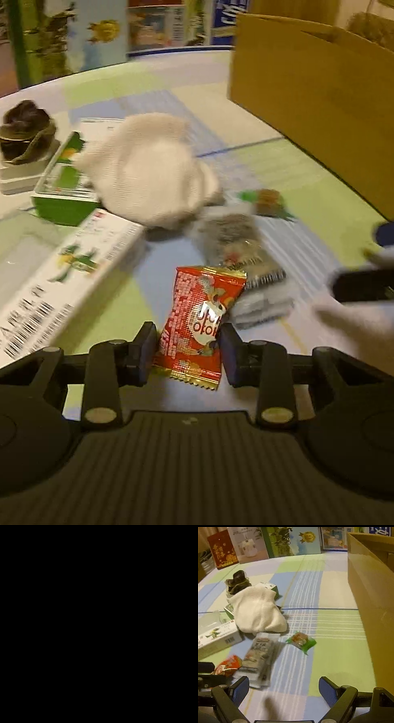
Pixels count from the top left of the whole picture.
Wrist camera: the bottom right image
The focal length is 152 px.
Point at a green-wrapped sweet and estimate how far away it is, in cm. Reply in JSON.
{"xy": [301, 641], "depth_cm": 22.3}
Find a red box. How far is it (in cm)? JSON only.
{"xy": [221, 549], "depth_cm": 50.8}
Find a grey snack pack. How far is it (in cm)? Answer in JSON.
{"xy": [261, 658], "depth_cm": 20.4}
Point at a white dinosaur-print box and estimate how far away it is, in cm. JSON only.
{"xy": [213, 640], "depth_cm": 24.7}
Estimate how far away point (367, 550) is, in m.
0.145
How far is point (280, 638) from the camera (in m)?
0.254
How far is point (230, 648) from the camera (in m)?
0.261
